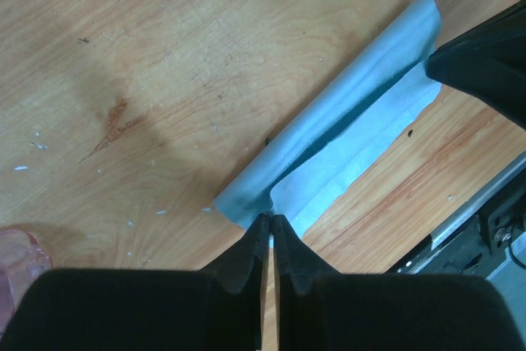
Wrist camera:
Measured against the claw, the light blue cloth near (349,124) lies right.
In the gripper's forward direction, the gap from the tips to the light blue cloth near (349,124) measures 4.3cm.
